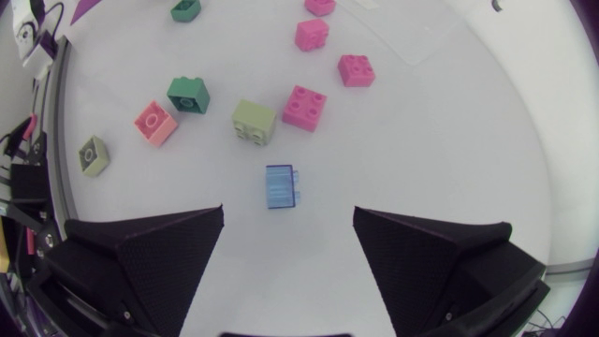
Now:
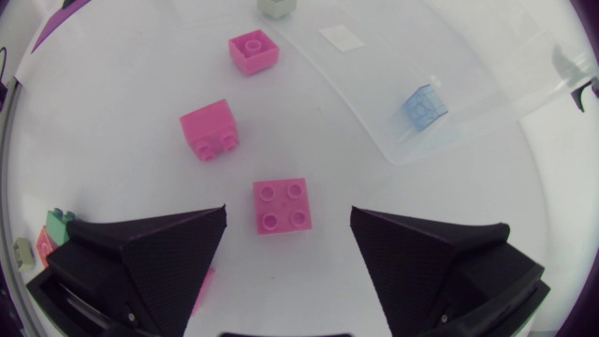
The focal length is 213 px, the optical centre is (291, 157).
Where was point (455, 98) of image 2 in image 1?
[443, 41]
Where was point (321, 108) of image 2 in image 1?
[362, 34]
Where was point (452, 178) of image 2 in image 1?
[447, 81]
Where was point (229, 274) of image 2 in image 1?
[331, 107]
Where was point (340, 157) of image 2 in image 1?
[378, 56]
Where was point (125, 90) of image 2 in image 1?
[229, 21]
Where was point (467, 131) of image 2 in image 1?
[454, 60]
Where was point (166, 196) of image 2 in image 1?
[283, 68]
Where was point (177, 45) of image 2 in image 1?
out of view
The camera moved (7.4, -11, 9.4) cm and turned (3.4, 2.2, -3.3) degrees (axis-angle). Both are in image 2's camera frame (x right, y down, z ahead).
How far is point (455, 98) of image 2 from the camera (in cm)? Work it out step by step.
Match in image 1: (443, 41)
Lens distortion: too large to triangulate
Depth: about 21.3 cm
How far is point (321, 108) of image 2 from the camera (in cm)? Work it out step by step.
Match in image 1: (362, 34)
Lens distortion: too large to triangulate
Depth: about 16.9 cm
